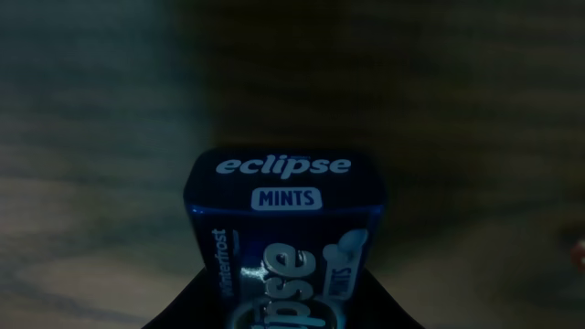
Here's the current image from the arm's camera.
Q1. For this image, determine the depth of point <494, 90>. Reply in plain English.
A1. The photo places point <494, 90> at a depth of 66 millimetres.

Q2. From the camera, how far is point <484, 37>? Reply in plain English.
A2. As far as I can tell, point <484, 37> is 61 millimetres from the camera.

Q3. Tell me the distance from the viewpoint to point <275, 94>. Reply in plain English.
A3. From where the picture was taken, point <275, 94> is about 67 millimetres away.

Q4. distance from camera to point <526, 221>? Reply in plain English.
A4. The distance between the lens and point <526, 221> is 90 millimetres.

Q5. How far from the camera would you say point <142, 58> is? Reply in plain English.
A5. Along the camera's viewing axis, point <142, 58> is 62 millimetres out.

Q6. What's the depth to point <248, 112>? Reply in plain English.
A6. Point <248, 112> appears at a camera distance of 69 millimetres.

